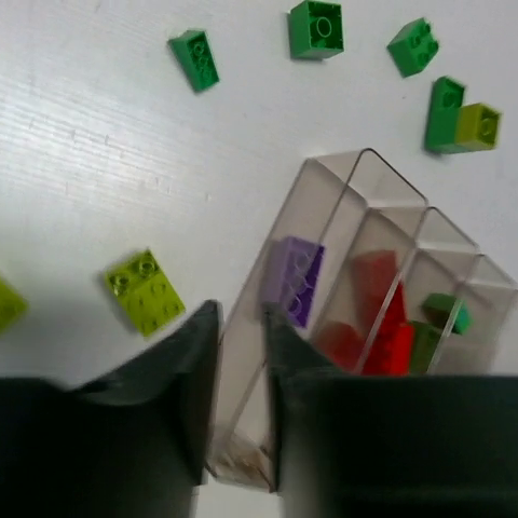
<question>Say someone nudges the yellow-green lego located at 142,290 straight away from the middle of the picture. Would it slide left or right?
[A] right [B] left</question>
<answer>B</answer>
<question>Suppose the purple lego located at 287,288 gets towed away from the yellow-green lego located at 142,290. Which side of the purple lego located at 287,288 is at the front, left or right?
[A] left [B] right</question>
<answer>B</answer>
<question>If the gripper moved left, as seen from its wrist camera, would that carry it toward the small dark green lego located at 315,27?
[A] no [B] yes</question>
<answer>A</answer>
